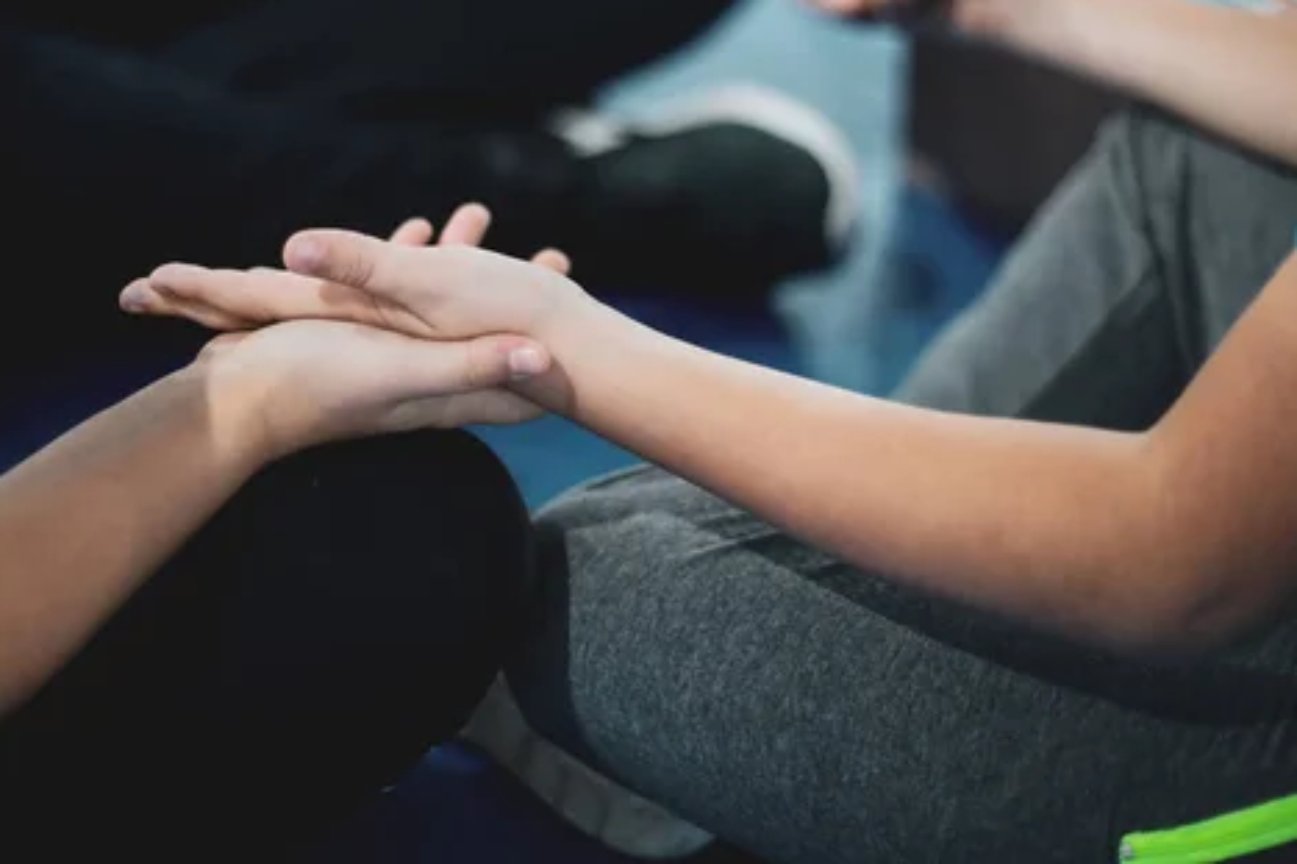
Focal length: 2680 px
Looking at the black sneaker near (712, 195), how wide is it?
Somewhere near 0.10 m.

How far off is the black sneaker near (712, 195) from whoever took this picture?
Close to 1.31 m.

